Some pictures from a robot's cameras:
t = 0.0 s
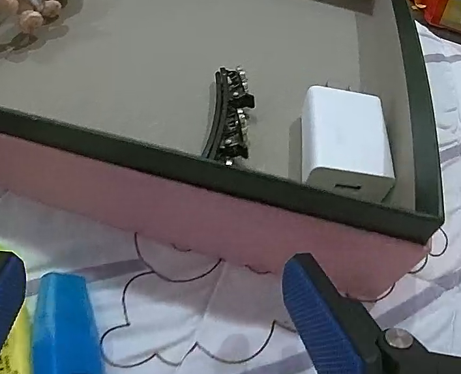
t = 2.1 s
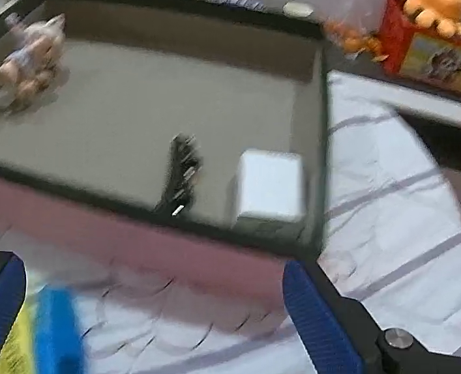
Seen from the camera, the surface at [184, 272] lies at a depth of 20.9 cm.
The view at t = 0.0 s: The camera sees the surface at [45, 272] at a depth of 15.1 cm.
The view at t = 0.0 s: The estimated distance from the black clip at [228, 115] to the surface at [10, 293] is 12.7 cm.
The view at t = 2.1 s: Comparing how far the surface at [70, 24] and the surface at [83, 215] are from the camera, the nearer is the surface at [83, 215].
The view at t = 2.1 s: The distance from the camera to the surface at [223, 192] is 26.0 cm.
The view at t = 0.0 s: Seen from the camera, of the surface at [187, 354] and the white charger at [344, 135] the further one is the white charger at [344, 135].
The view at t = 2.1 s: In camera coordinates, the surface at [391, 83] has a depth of 96.4 cm.
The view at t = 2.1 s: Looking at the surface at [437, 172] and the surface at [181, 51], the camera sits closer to the surface at [437, 172].
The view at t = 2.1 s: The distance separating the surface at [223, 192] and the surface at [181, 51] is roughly 16.7 cm.
